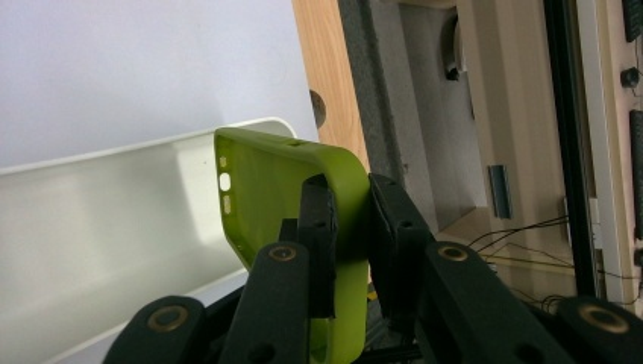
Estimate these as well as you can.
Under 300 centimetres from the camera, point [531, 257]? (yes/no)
Yes.

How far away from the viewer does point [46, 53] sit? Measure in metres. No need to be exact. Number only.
0.23

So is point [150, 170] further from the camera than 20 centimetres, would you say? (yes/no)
Yes.

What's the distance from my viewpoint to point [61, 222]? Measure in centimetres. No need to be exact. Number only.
23

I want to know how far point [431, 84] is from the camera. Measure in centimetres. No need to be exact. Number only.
171

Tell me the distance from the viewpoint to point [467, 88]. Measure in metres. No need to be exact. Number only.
1.95

